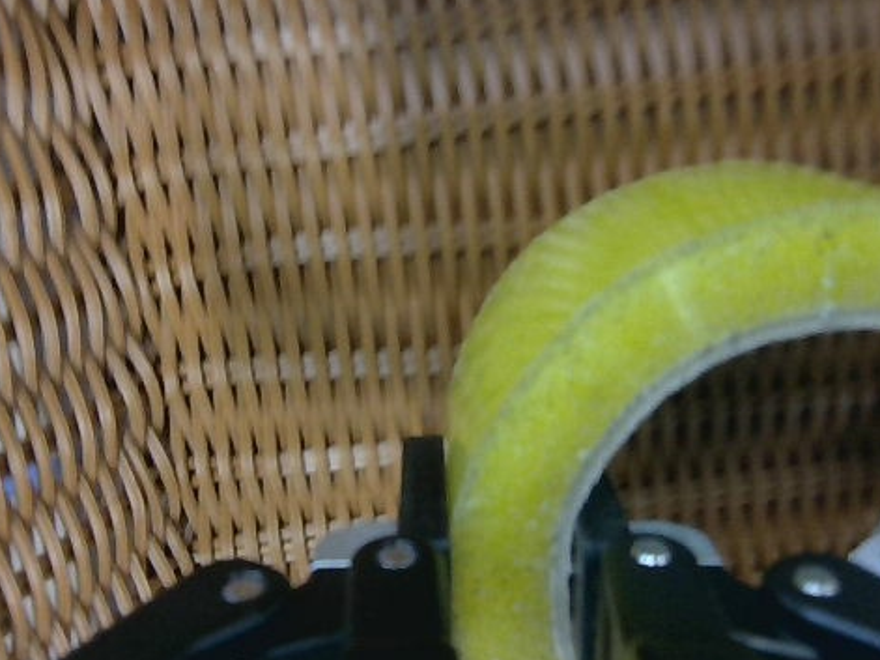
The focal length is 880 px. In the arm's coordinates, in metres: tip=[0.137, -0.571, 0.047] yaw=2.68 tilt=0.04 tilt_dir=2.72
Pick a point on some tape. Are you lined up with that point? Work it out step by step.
Tape: at (649, 348)
Where the gripper would land: (502, 500)
Error right in the image ≈ 0.016 m
Error up in the image ≈ 0.040 m
Image right, in the arm's axes = (cos(yaw), sin(yaw)) = (cos(2.68), sin(2.68)) = (-0.895, 0.445)
Image up, in the arm's axes = (-sin(yaw), cos(yaw)) = (-0.445, -0.895)
Move = error right × image right + error up × image up = 0.016 × (-0.895, 0.445) + 0.040 × (-0.445, -0.895) = (-0.032, -0.029) m
New position = tip + move = (0.137, -0.571) + (-0.032, -0.029) = (0.105, -0.600) m
Length of the move = √((-0.032)² + (-0.029)²) = 0.043 m
Lined up (within 0.02 m)? 0.043 ≥ 0.02, so no
